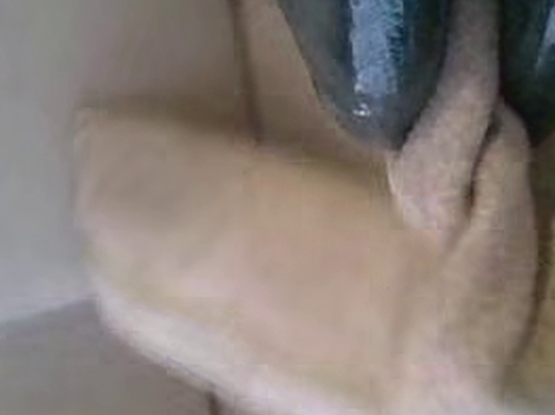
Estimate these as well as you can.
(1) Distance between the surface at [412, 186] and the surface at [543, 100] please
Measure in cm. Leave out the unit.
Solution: 1.5
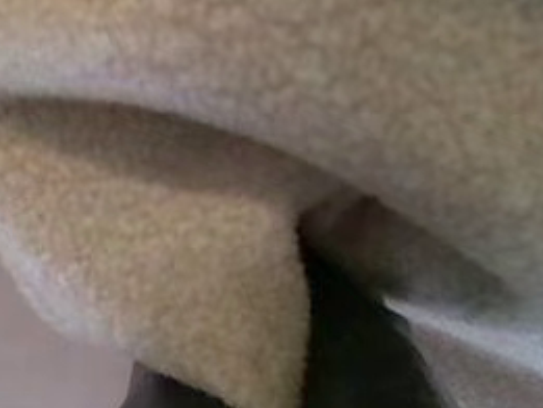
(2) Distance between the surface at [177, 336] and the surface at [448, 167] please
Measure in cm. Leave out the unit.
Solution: 2.3
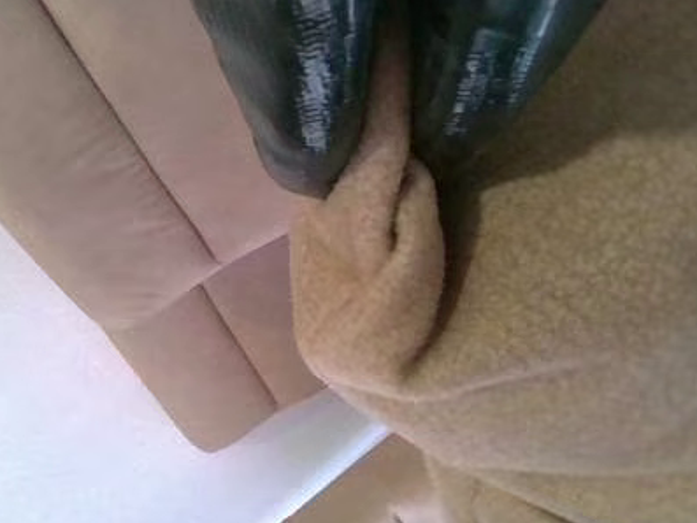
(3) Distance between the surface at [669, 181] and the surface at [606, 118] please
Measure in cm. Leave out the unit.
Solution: 1.1
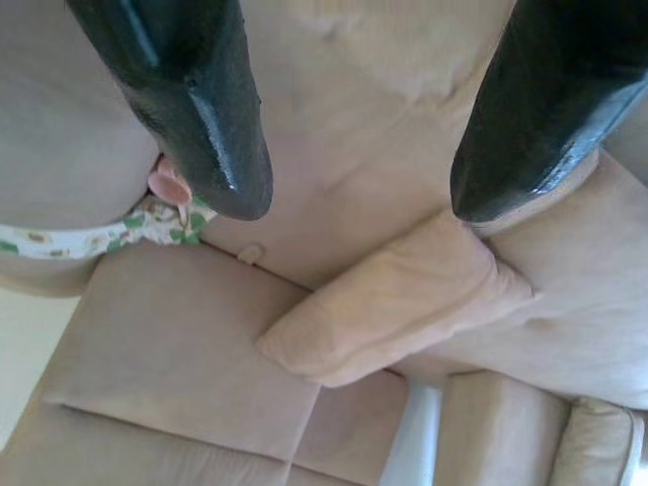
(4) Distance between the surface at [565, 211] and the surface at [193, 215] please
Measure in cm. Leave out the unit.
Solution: 63.7
